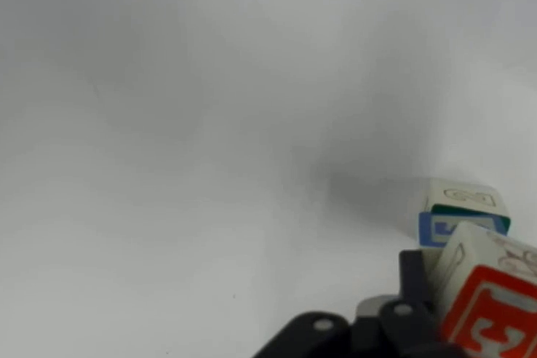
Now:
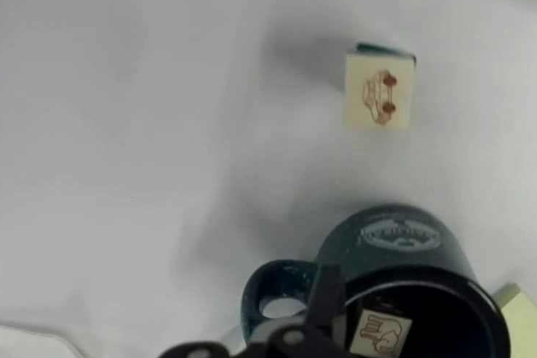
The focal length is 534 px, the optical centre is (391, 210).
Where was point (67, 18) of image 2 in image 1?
[87, 165]
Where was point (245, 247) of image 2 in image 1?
out of view
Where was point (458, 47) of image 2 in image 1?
out of view
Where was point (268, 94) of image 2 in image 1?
[323, 242]
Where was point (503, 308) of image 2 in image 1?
out of view
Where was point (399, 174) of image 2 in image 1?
hidden
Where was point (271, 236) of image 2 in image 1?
out of view
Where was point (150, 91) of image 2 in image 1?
[184, 241]
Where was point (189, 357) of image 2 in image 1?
on the gripper
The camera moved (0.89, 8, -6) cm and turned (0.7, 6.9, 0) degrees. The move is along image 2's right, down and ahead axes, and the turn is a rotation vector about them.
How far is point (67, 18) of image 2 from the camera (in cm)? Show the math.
Match in image 1: (87, 165)
Lens distortion: small
Without the rotation = (87, 165) rotated by (-0.7, -6.9, 0) degrees = (-5, 168)
Shift in y = 168 − 18 = 150 px
Pixels from centre = 168 − 210 = -42 px
Depth = (focal length × move down − pixels from centre × move ahead) / shift = (534 × 8 − (-42) × (-6)) / 150 = (4272 − 252) / 150 = 4020 / 150 = 26.8 cm
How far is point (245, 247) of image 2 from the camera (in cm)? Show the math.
Match in image 1: out of view, so can't triangulate
Depth ≈ 32.4 cm
